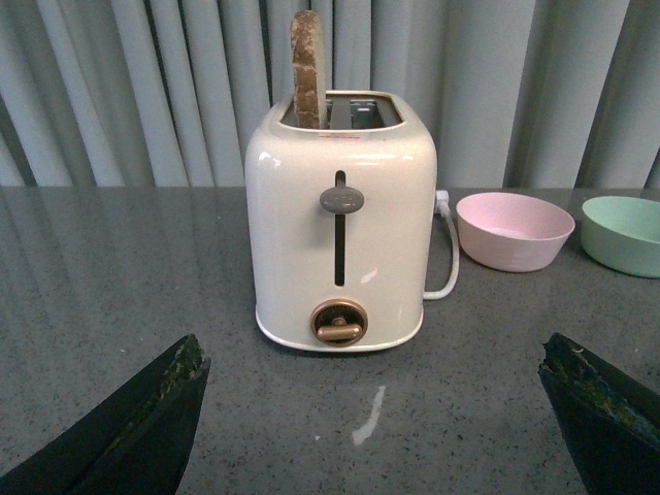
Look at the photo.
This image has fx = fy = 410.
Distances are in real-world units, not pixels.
Please determine how far apart the point at x=387, y=223 and the point at x=76, y=314 are. -> ~29 centimetres
closer one? the point at x=378, y=377 / the cream toaster at x=341, y=217
Write 'NOT_FOUND' for anything that's not in the picture. -> The cream toaster at x=341, y=217 is the nearer one.
